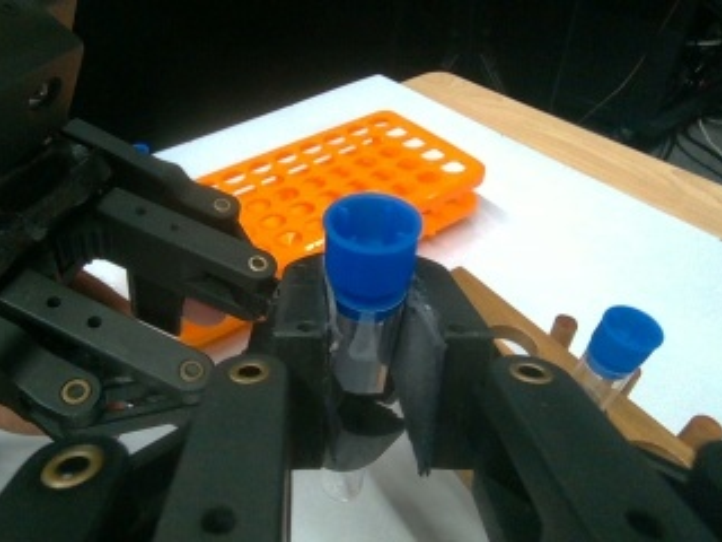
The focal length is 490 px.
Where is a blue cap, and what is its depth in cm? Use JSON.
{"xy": [371, 220], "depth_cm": 7.4}
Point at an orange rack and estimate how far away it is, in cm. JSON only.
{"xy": [375, 154], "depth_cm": 37.4}
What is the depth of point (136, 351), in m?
0.112
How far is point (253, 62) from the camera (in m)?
1.079
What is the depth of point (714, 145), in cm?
151.3
